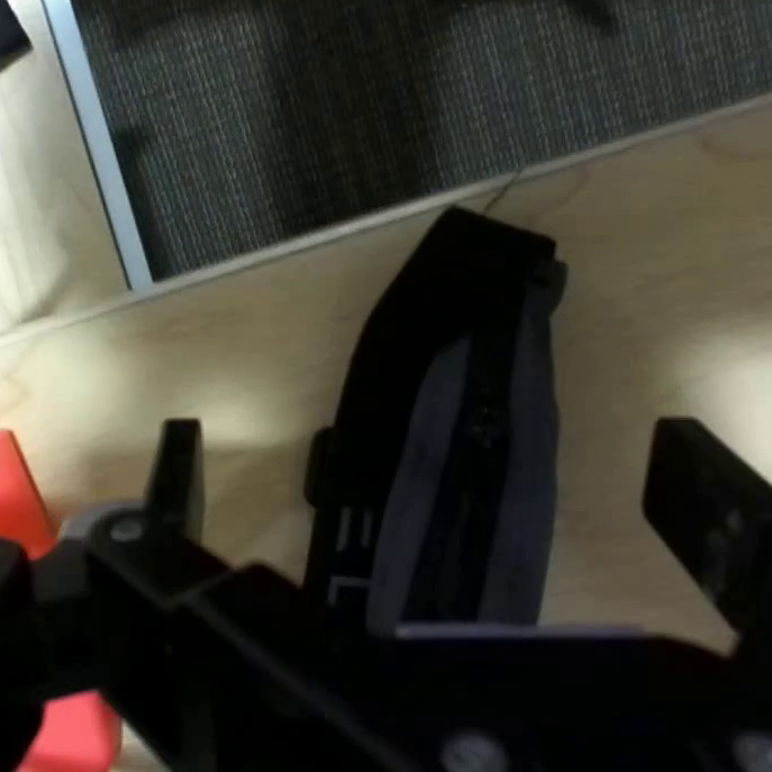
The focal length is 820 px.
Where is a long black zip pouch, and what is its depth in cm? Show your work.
Location: (433, 455)
Opposite edges: (335, 418), (557, 428)
Span in pixels = √((557 − 335)² + (428 − 418)²) = 222 px
Physical span ≈ 5.8 cm
Depth = focal length × physical span ÷ span in pixels = 820 × 5.8 ÷ 222 = 21.4 cm
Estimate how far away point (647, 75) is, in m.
0.949
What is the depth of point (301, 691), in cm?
8.0
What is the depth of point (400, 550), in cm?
22.4
